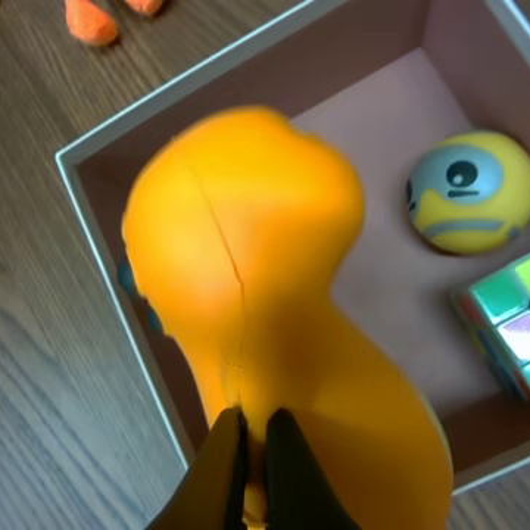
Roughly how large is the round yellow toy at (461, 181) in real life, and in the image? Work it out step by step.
Real size ≈ 5.3 cm
Edge pixels: (430, 150), (516, 235)
Size in pixels = √((516 - 430)² + (235 - 150)²) = 121 px
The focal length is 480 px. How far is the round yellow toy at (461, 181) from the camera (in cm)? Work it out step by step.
Distance = focal length · real size / size in pixels = 480 · 5.3 / 121 = 21.0 cm
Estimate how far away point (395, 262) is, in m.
0.26
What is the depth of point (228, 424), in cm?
8.4
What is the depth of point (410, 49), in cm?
27.2
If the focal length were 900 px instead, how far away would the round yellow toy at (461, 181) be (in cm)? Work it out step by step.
Distance = focal length · real size / size in pixels = 900 · 5.3 / 121 = 39.4 cm
